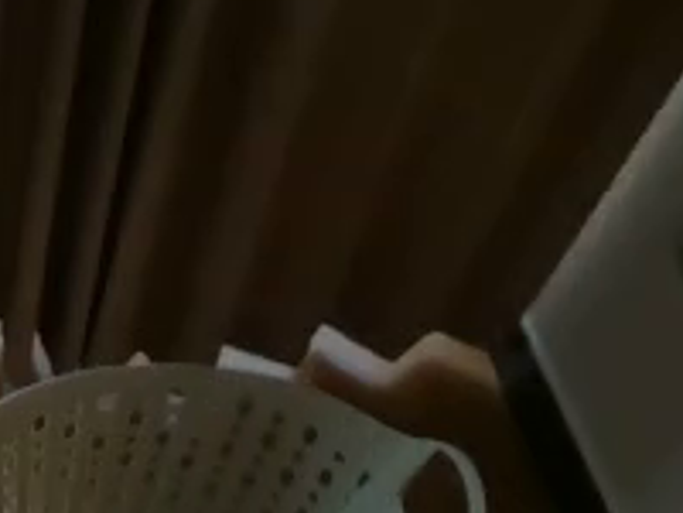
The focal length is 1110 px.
**Question:** Say the depth of the point at x=640, y=83. Give it in metres.
**Answer:** 1.321 m

**Question:** Is the point at x=206, y=63 nearer the camera than the point at x=537, y=8, or is it the reverse?
**Answer:** the point at x=206, y=63

**Question:** Quick one: depth of the point at x=302, y=422 in metres?
**Answer:** 1.126 m

**Question:** Depth estimate for the point at x=32, y=176, please. Give it in metres.
**Answer:** 1.145 m

**Question:** Is the gap between the camera and the point at x=206, y=117 smaller than 0.74 m?
**Answer:** no

